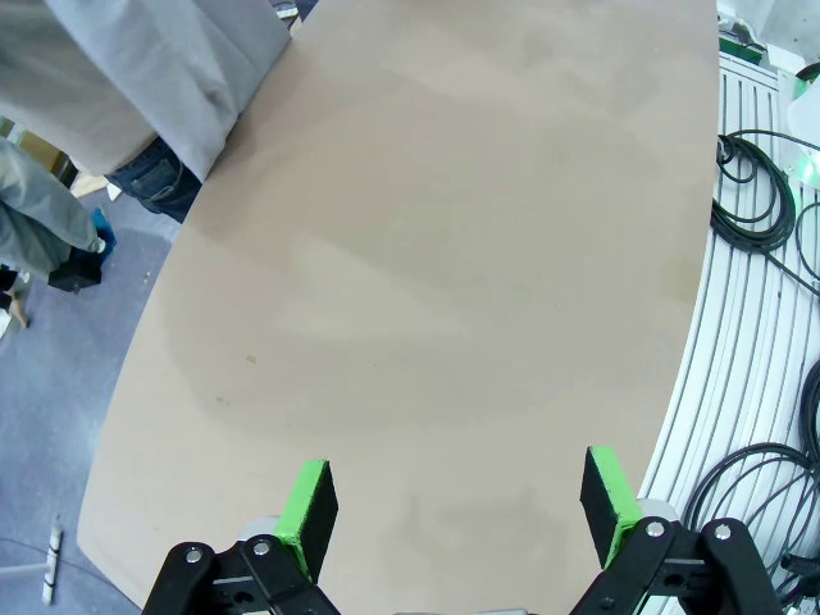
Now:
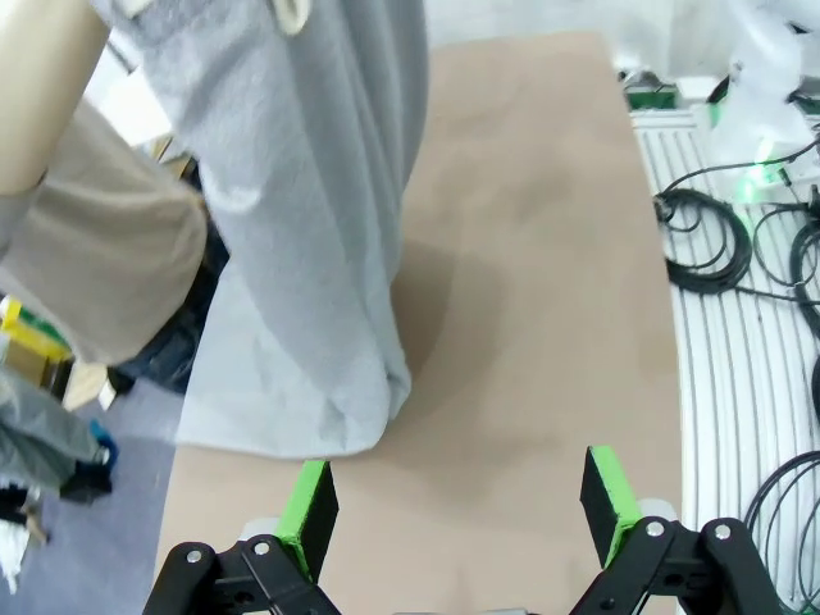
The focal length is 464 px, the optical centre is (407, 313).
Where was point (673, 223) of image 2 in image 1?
[727, 168]
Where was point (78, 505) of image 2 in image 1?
[65, 292]
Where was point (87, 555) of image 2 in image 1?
[63, 344]
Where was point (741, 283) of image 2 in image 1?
[773, 254]
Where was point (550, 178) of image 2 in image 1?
[625, 76]
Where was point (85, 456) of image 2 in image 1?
[81, 244]
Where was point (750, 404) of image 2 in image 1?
[742, 370]
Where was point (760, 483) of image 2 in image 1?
[728, 452]
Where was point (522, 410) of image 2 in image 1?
[531, 287]
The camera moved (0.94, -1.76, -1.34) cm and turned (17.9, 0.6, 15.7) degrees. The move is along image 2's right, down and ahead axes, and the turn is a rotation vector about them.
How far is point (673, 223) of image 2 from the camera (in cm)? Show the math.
In image 1: (727, 168)
Lens distortion: too large to triangulate
Depth by eye: about 60.1 cm
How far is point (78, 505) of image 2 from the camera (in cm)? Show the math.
In image 1: (65, 292)
Lens distortion: too large to triangulate
Depth by eye: about 161.7 cm
